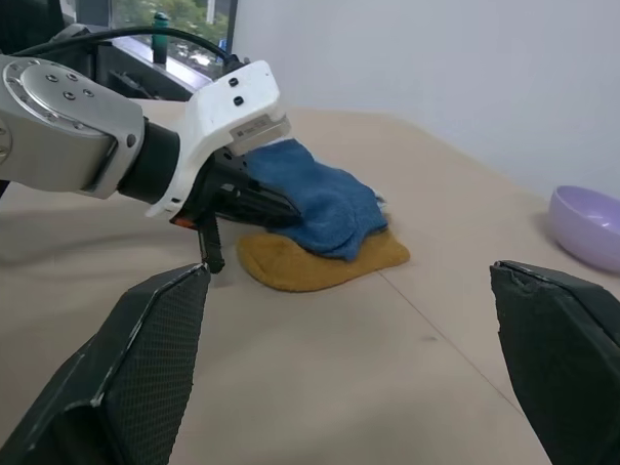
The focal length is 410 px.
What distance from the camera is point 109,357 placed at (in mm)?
60

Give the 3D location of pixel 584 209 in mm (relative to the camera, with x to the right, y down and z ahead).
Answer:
(321, -27, 464)

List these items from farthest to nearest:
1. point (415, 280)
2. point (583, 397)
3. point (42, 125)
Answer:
1. point (415, 280)
2. point (42, 125)
3. point (583, 397)

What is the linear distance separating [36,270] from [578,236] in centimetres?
47.8

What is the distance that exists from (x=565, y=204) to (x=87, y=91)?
1.467ft

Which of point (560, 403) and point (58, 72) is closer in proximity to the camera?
point (560, 403)

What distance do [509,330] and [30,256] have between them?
27.1cm

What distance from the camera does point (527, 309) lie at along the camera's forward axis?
0.081 meters

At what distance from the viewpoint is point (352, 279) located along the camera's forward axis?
307mm

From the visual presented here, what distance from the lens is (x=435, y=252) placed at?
0.372m

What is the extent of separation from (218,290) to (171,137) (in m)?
0.100

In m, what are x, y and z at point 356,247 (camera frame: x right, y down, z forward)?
(0.036, 0.012, 0.317)

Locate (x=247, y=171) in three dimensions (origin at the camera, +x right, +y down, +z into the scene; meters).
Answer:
(-0.043, -0.042, 0.277)

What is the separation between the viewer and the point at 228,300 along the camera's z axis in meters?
0.259

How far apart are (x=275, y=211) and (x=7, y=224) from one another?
0.180 metres

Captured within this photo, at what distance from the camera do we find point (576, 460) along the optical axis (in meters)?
0.066

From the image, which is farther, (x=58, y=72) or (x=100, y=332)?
(x=58, y=72)

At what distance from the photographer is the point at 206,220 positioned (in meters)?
0.264

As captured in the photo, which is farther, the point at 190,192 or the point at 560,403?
the point at 190,192

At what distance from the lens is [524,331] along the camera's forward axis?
0.272 feet

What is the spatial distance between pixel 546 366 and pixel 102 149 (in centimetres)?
21.6

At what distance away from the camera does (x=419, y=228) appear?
406 millimetres

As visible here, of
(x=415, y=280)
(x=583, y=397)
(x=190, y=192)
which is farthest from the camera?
(x=415, y=280)
